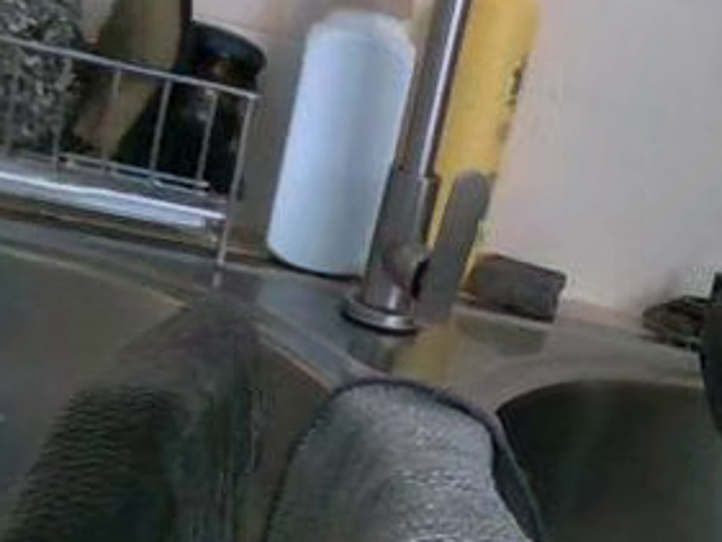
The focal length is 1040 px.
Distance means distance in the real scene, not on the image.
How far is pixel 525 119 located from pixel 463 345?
168mm

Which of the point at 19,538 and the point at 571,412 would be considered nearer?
the point at 19,538

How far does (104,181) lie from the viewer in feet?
1.689

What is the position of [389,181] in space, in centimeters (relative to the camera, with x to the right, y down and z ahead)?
(1.4, -4.3, 49.1)

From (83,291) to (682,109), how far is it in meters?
0.364

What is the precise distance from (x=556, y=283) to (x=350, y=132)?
155 millimetres

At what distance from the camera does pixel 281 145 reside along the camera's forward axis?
1.865 feet

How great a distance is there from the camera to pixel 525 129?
1.990 feet

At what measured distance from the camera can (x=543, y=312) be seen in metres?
0.585

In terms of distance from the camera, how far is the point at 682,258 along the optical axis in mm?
642

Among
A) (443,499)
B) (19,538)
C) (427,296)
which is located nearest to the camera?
(19,538)

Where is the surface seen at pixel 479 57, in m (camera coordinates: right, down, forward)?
(0.063, -0.113, 0.547)

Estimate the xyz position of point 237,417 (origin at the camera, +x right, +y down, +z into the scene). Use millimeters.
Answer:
(-10, 12, 83)

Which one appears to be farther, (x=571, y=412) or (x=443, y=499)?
(x=571, y=412)

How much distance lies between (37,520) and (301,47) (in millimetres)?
535

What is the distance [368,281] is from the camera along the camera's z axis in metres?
0.498

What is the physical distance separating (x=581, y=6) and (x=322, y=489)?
0.349m

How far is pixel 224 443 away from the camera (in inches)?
3.05

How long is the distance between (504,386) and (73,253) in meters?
0.211

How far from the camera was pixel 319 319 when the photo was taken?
492mm

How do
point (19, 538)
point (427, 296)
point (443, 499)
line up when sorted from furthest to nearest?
point (427, 296), point (443, 499), point (19, 538)

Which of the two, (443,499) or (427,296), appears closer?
(443,499)

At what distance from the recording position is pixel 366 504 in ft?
1.083
